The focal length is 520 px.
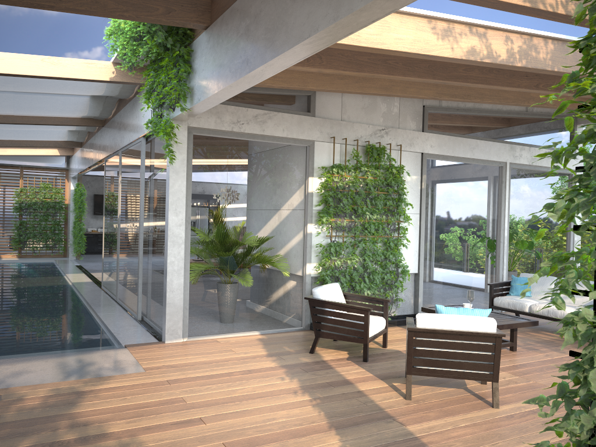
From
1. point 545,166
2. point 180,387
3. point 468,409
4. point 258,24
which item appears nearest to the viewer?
point 258,24

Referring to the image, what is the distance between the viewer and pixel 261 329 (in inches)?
273

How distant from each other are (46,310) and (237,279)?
154 inches

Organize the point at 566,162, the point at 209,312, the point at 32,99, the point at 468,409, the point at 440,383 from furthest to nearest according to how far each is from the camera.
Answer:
1. the point at 32,99
2. the point at 209,312
3. the point at 440,383
4. the point at 468,409
5. the point at 566,162

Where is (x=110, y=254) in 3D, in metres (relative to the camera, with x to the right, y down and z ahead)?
(-3.64, 0.60, 10.01)

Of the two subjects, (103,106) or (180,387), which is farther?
(103,106)

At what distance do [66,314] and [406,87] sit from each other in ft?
20.8

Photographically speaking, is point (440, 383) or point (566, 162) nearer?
point (566, 162)

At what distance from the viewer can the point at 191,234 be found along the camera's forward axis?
644cm

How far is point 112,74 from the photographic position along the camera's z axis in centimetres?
712

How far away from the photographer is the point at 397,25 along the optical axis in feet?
16.5

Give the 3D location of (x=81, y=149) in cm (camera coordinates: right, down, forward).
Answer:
(-611, -210, 1458)

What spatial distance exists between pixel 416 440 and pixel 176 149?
4252mm

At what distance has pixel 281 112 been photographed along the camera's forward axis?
6.97 meters

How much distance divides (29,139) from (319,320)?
432 inches

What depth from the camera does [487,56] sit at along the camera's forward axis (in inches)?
222

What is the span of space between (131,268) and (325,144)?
363cm

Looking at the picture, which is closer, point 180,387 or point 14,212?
point 180,387

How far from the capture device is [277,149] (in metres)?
6.99

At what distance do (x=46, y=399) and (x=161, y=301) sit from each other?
261 centimetres

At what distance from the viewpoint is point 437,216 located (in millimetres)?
8409

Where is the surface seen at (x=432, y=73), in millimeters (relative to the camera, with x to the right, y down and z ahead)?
(1671, -1858, 6400)

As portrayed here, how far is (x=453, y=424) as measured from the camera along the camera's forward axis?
157 inches
